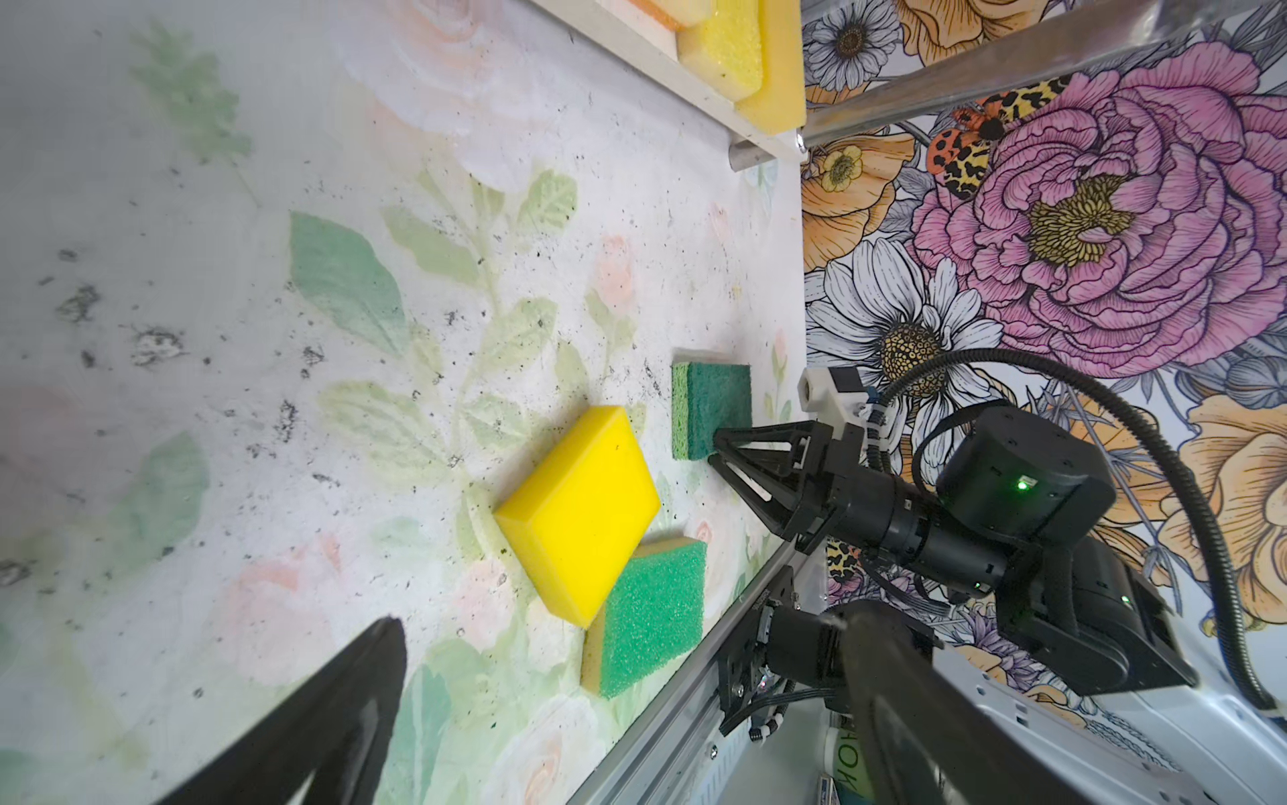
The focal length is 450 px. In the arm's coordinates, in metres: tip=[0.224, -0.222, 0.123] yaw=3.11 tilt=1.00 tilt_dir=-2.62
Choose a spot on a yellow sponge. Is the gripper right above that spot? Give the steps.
Yellow sponge: at (578, 508)
Going straight down, the gripper lands at: (370, 534)
Gap right in the image ~ 0.085 m
Gap up in the image ~ -0.004 m
Image right, in the arm's axes = (cos(yaw), sin(yaw)) = (cos(3.11), sin(3.11)) = (-1.000, 0.032)
Image up, in the arm's axes = (-sin(yaw), cos(yaw)) = (-0.032, -1.000)
Move = gap right * image right + gap up * image up = 0.085 * (-1.000, 0.032) + (-0.004) * (-0.032, -1.000) = (-0.085, 0.007) m
Target = tip + move = (0.224, -0.222) + (-0.085, 0.007) = (0.139, -0.215) m
Distance to move = sqrt((-0.085)**2 + 0.007**2) = 0.085 m
Lined up (within 0.02 m)? 0.085 >= 0.02, so no
